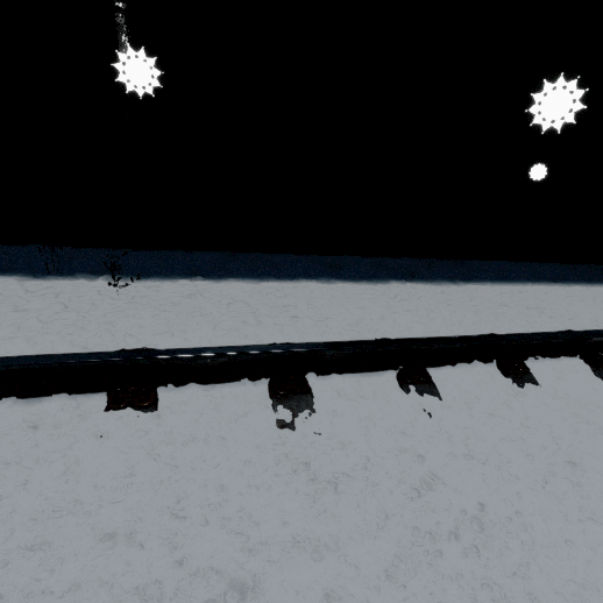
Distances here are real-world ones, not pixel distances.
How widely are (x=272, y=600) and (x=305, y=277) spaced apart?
2.54 metres

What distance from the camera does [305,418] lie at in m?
2.06

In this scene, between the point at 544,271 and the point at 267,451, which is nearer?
the point at 267,451

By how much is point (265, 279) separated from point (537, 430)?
235 centimetres

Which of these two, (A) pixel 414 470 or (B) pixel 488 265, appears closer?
(A) pixel 414 470

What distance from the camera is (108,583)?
1.36 m

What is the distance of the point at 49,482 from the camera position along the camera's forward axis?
5.31 ft

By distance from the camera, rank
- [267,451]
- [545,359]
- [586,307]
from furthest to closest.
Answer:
[586,307] > [545,359] > [267,451]

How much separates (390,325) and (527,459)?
1.26 metres

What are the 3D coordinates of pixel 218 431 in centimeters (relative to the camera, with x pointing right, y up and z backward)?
(-42, -67, -190)

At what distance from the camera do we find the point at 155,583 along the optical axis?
1.36m

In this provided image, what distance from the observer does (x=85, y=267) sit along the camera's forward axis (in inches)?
124

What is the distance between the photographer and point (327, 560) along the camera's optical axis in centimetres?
148

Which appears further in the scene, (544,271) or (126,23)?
(544,271)

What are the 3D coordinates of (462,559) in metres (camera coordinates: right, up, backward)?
(0.71, -1.13, -1.53)

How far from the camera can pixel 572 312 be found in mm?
3495

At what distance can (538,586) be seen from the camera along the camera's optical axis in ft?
4.86

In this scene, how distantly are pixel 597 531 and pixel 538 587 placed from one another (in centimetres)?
51

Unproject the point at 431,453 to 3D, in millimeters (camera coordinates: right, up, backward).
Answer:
(719, -839, -1969)

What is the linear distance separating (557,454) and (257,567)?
180 centimetres

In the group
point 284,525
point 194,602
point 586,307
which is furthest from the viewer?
point 586,307

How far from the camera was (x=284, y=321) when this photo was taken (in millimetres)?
2735

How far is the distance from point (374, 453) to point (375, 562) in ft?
1.68
